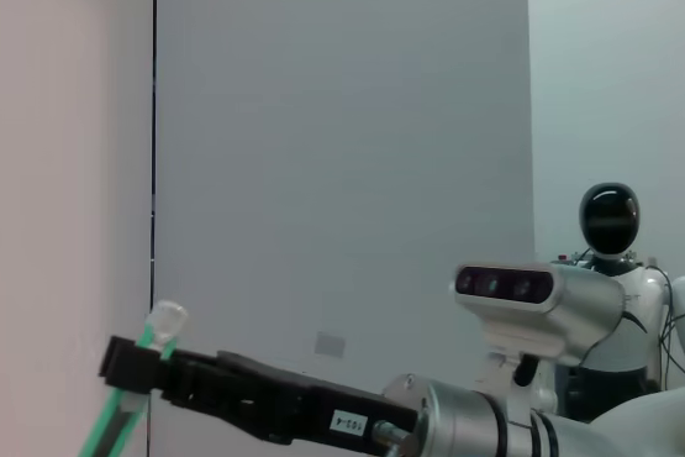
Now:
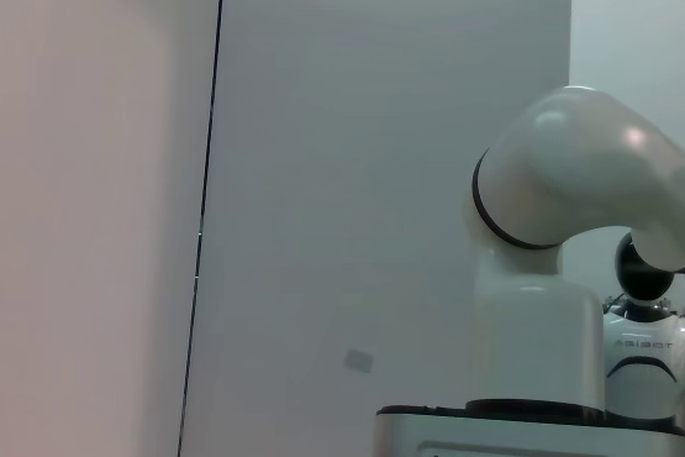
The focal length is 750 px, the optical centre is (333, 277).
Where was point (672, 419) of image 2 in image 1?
[644, 370]
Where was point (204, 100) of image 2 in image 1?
[144, 80]
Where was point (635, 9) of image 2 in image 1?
out of view
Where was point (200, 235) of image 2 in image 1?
[153, 218]
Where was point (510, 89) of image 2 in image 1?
[467, 48]
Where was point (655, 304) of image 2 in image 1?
[622, 257]
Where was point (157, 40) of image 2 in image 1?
[86, 17]
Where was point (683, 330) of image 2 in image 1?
[650, 281]
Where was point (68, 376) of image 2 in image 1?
[17, 388]
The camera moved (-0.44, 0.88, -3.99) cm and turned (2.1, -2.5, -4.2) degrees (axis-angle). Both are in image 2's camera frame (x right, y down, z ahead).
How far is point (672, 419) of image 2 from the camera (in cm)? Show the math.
Same point in image 1: (644, 370)
Lens distortion: small
Without the rotation = (644, 370) rotated by (-2.1, 2.5, 4.2) degrees = (676, 424)
Shift in y = 424 − 419 = 5 px, too small to triangulate
Estimated depth ≈ 214.4 cm
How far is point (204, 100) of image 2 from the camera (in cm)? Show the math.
Same point in image 1: (144, 80)
Lens distortion: small
Without the rotation = (144, 80) rotated by (-2.1, 2.5, 4.2) degrees = (194, 99)
Shift in x = 194 − 204 = -10 px
Pixels from centre = 194 − 333 = -139 px
Depth = (focal length × move right − pixels from centre × move ahead) / shift = (750 × (-0.44) − (-139) × (-3.99)) / (-10) = (-330 − 554.61) / (-10) = -884.61 / (-10) = 88.5 cm
